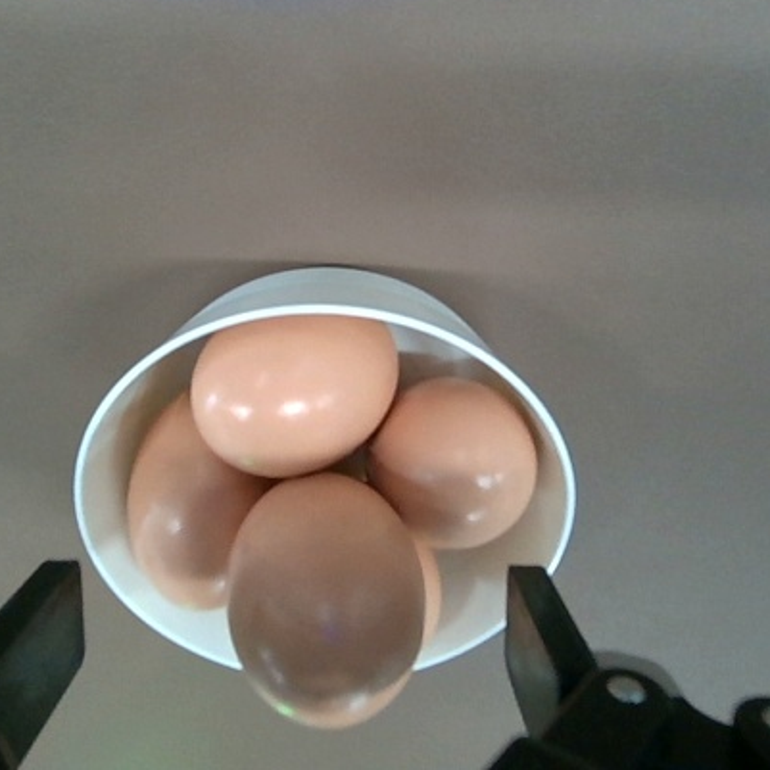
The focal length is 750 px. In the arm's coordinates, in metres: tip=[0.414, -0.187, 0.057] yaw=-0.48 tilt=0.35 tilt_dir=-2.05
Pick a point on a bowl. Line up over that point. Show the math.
Bowl: pixel (317, 298)
Spot straight below the gripper: (301, 582)
Gap right in the picture ≈ 0.004 m
Gap up in the picture ≈ 0.054 m
Picture right, in the arm's axes = (cos(yaw), sin(yaw)) = (cos(-0.48), sin(-0.48)) = (0.887, -0.462)
Picture up, in the arm's axes = (-sin(yaw), cos(yaw)) = (0.462, 0.887)
Move = gap right * picture right + gap up * picture up = 0.004 * (0.887, -0.462) + 0.054 * (0.462, 0.887) = (0.028, 0.046) m
Goal = tip + move = (0.414, -0.187) + (0.028, 0.046) = (0.442, -0.141) m
Length of the move = sqrt(0.028^2 + 0.046^2) = 0.054 m
Lined up to begin with (within 0.02 m)? 0.054 >= 0.02, so no
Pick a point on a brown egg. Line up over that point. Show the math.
Brown egg: pixel (454, 454)
Spot straight below the gripper: (301, 582)
Gap right in the picture ≈ 0.036 m
Gap up in the picture ≈ 0.020 m
Picture right, in the arm's axes = (cos(yaw), sin(yaw)) = (cos(-0.48), sin(-0.48)) = (0.887, -0.462)
Picture up, in the arm's axes = (-sin(yaw), cos(yaw)) = (0.462, 0.887)
Move = gap right * picture right + gap up * picture up = 0.036 * (0.887, -0.462) + 0.020 * (0.462, 0.887) = (0.041, 0.001) m
Goal = tip + move = (0.414, -0.187) + (0.041, 0.001) = (0.455, -0.186) m
Length of the move = sqrt(0.041^2 + 0.001^2) = 0.041 m
Lined up to begin with (within 0.02 m)? 0.041 >= 0.02, so no
